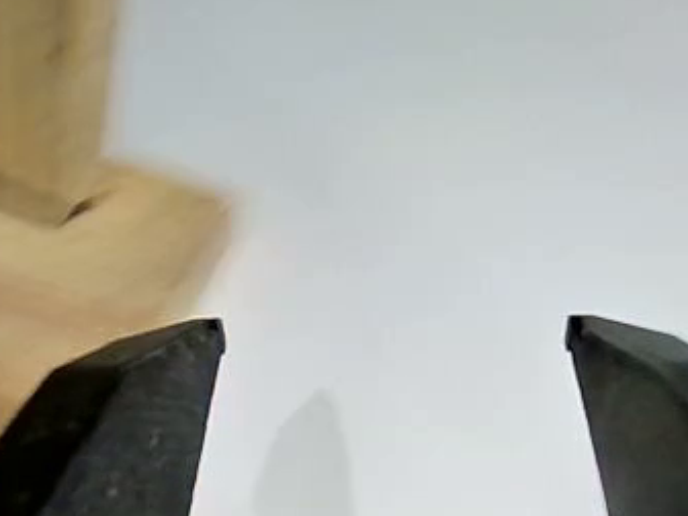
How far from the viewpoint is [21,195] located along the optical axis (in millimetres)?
166

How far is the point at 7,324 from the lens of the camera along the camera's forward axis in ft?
0.483

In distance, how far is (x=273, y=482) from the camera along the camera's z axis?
158mm

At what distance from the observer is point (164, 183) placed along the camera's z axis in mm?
184

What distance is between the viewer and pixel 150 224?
174 mm

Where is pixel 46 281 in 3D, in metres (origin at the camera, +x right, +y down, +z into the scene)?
(-0.069, 0.006, 0.156)

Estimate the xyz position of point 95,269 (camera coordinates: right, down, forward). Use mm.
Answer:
(-60, 3, 161)

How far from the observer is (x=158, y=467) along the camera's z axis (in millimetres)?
80

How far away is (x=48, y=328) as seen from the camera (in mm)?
148

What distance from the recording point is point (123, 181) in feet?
0.593

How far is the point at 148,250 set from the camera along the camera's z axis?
0.168 m

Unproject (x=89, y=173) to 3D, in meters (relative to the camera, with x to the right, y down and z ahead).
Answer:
(-0.064, -0.021, 0.169)
